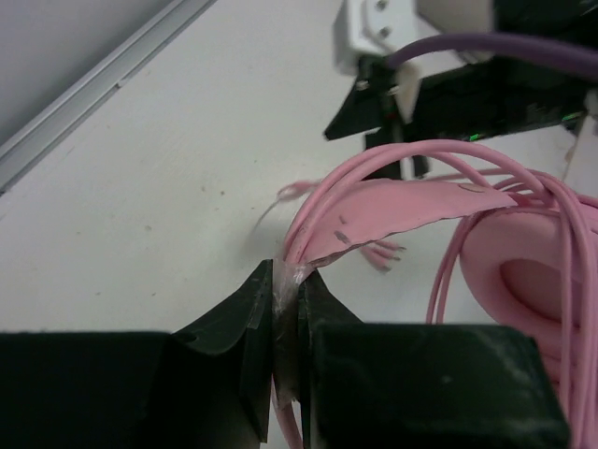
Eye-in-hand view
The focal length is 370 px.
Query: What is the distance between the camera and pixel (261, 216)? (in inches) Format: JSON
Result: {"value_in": 20.1}
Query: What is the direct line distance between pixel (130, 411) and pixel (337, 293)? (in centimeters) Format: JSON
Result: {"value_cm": 48.9}
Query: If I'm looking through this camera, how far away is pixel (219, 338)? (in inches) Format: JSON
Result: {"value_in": 2.9}
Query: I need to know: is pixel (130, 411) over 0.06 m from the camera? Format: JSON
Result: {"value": false}
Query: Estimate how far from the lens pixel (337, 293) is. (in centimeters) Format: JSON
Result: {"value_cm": 51.0}
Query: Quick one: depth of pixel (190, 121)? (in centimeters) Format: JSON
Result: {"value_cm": 52.4}
